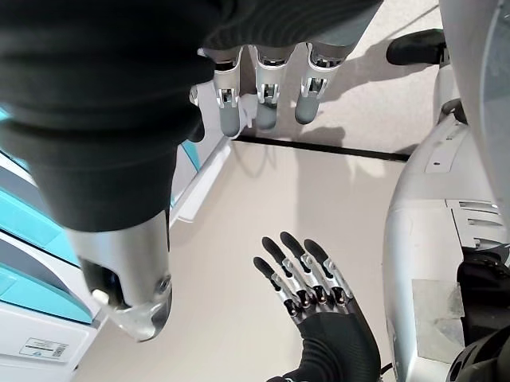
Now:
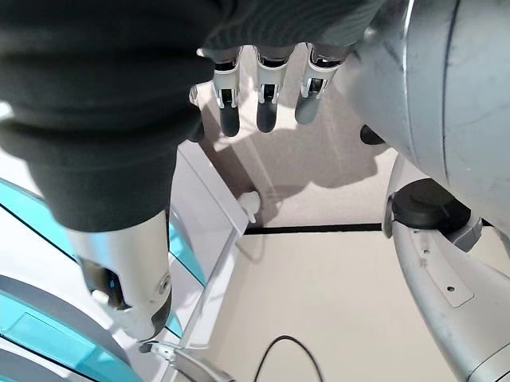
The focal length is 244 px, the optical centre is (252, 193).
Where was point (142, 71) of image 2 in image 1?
on the gripper
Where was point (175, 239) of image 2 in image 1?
hidden
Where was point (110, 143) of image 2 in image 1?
on the gripper
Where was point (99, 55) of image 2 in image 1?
on the gripper
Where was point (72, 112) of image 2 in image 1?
on the gripper
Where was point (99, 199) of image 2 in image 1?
on the gripper
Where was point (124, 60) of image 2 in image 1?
on the gripper
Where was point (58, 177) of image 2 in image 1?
on the gripper
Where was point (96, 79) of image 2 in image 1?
on the gripper
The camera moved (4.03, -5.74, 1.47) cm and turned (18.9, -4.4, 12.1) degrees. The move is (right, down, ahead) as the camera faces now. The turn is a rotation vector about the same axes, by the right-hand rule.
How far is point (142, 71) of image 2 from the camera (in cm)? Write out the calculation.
Match in image 1: it moves with the camera, so can't triangulate
Depth by eye: about 4.6 cm
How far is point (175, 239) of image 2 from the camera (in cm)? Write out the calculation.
Match in image 1: hidden, so can't triangulate
Depth by eye: about 57.6 cm
